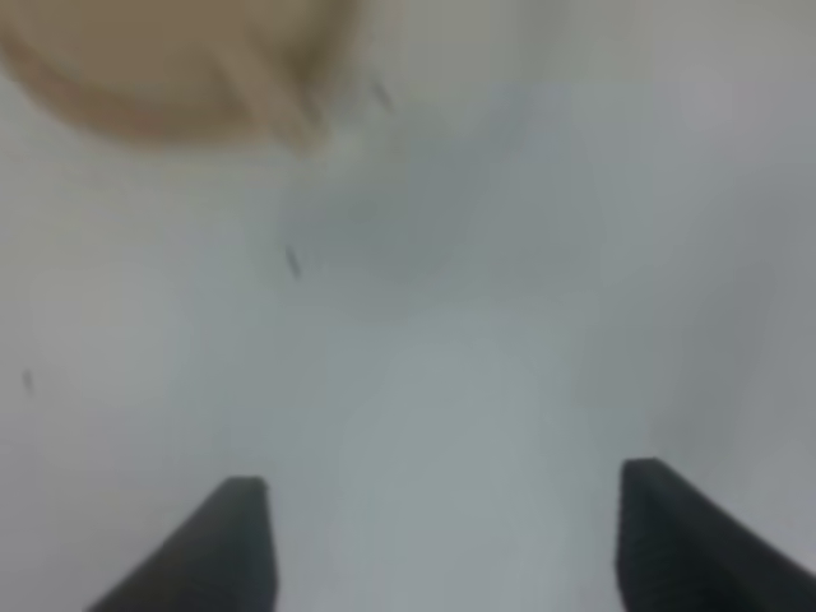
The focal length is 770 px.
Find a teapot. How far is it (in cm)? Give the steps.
Pixel: (179, 63)
Edges: (10, 75), (335, 75)
Size in pixels = 335 − 10 = 325 px
Actual size ≈ 9.2 cm
Distance from the camera = focal length × actual size / size in pixels = 770 × 9.2 / 325 = 21.8 cm
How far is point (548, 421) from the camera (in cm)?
25.7
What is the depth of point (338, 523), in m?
0.25
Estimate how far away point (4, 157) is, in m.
0.23
